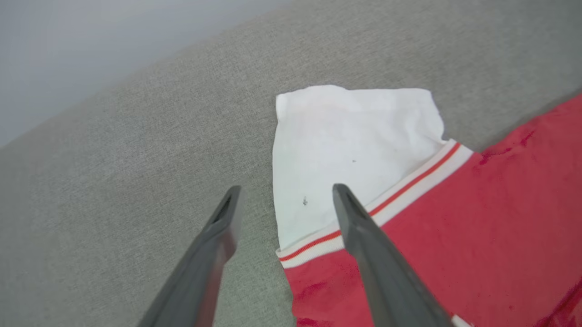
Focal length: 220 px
Estimate depth: the point at (289, 41). Measured from the camera, the point at (289, 41) is 23.2 centimetres away.
If I'm looking through this camera, how far away is the point at (534, 196)? The point at (534, 196) sits 17.4 centimetres from the camera.
Depth estimate for the point at (423, 215), please. Along the camera's viewing axis, the point at (423, 215) is 17.6 centimetres out.
Report the depth value at the point at (413, 124). The point at (413, 124) has a depth from the camera of 19.4 centimetres.
Looking at this photo, what's the depth of the point at (224, 252)? From where the picture was taken, the point at (224, 252) is about 7.8 centimetres away.
